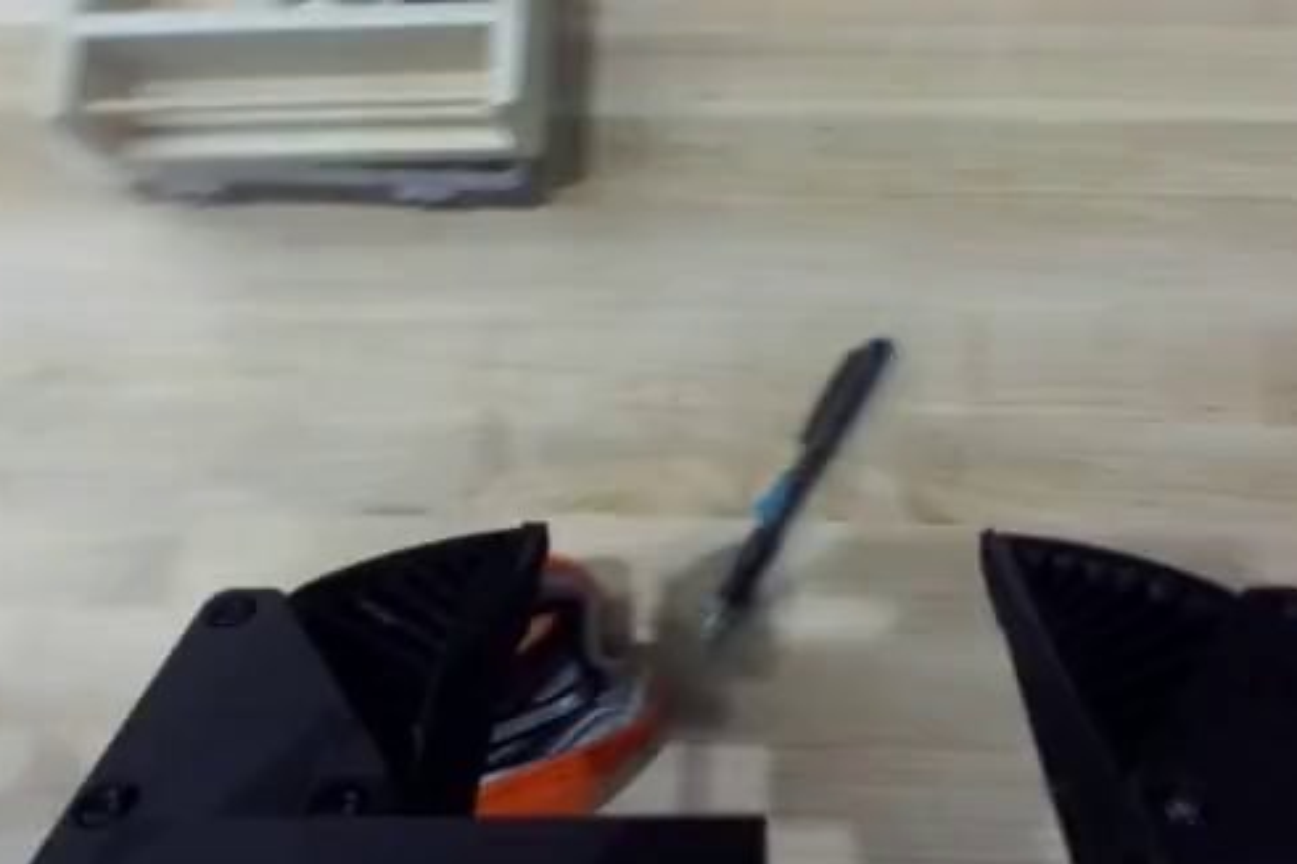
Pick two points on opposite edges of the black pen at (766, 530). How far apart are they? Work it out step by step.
Real size ≈ 14.7 cm
Opposite edges: (703, 640), (878, 338)
Apparent size = √((878 − 703)² + (640 − 338)²) = 349 px
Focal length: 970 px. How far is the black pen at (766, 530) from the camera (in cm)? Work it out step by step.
Distance from the camera = focal length × real size / apparent size = 970 × 14.7 / 349 = 40.9 cm
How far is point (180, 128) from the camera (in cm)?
40.3
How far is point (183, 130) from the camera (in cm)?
40.2
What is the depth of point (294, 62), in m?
0.387
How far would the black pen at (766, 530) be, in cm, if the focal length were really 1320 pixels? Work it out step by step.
Distance from the camera = focal length × real size / apparent size = 1320 × 14.7 / 349 = 55.6 cm
